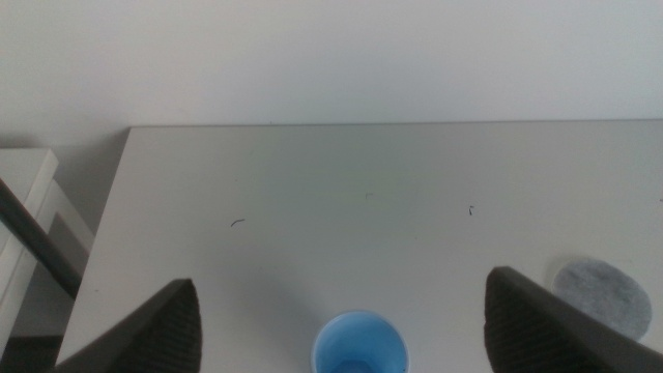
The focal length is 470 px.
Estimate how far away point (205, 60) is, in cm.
52.1
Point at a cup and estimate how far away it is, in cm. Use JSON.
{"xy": [361, 347], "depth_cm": 39.5}
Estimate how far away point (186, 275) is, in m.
0.47
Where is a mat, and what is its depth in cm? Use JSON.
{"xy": [602, 293], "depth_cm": 45.2}
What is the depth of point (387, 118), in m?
0.60
